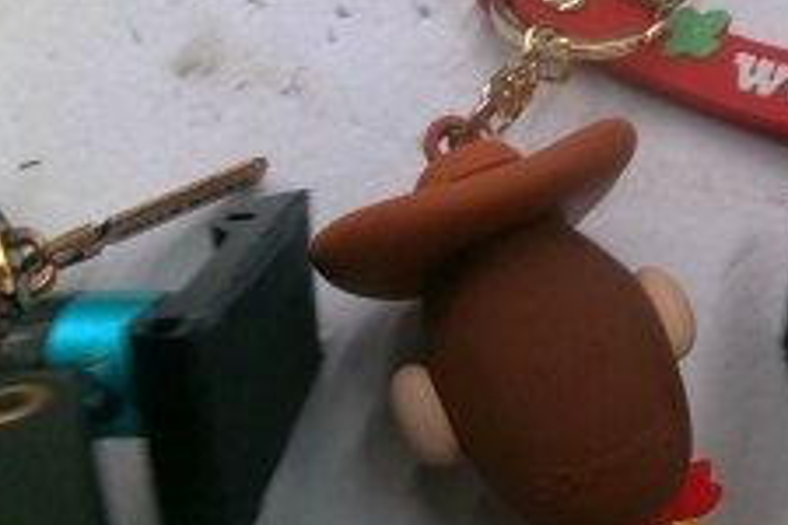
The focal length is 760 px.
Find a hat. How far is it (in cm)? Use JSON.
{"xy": [488, 190], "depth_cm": 8.1}
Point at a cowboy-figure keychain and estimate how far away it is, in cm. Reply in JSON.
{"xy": [541, 397], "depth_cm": 7.7}
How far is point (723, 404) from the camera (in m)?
0.102
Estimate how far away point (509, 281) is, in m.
0.082
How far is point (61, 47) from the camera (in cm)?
12.9
